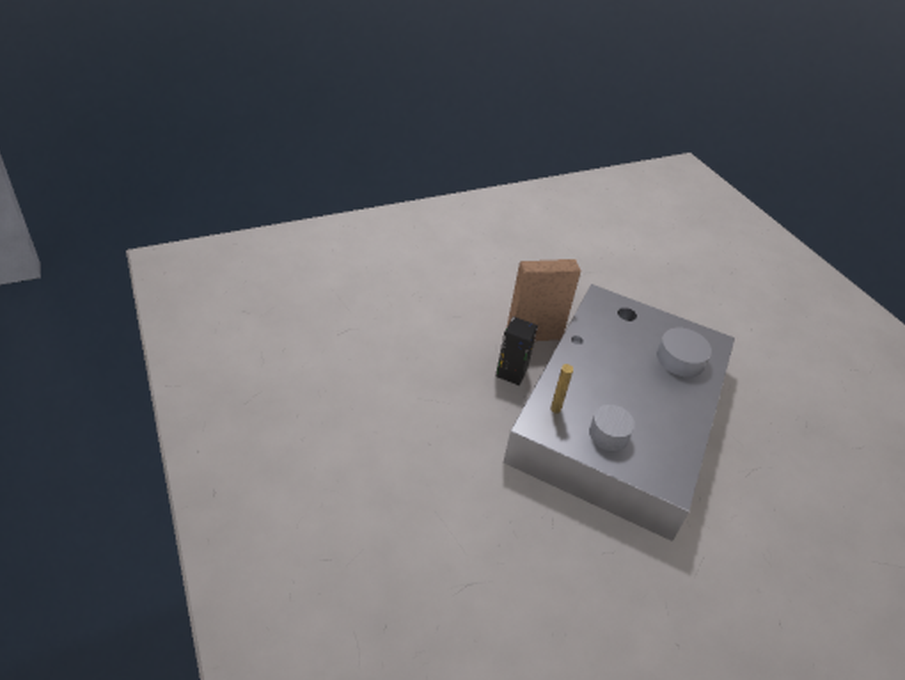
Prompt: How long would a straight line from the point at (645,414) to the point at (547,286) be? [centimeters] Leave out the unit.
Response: 12.2

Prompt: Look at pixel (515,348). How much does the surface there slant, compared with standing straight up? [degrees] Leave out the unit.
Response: 0

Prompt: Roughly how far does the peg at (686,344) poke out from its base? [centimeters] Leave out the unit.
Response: 1.6

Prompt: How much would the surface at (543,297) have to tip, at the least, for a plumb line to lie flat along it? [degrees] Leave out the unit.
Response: 0

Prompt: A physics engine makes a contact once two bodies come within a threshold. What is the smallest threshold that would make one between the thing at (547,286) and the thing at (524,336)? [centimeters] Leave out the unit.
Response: 2.0

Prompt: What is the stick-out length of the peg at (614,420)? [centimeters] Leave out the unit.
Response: 1.5

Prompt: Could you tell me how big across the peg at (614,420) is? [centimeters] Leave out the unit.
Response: 2.7

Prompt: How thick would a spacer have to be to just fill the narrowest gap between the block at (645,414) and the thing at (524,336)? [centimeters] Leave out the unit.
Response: 1.7

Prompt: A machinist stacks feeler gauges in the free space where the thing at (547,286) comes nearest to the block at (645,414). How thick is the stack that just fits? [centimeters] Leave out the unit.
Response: 0.5

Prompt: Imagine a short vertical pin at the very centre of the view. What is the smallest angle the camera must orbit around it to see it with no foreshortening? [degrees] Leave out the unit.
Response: 45

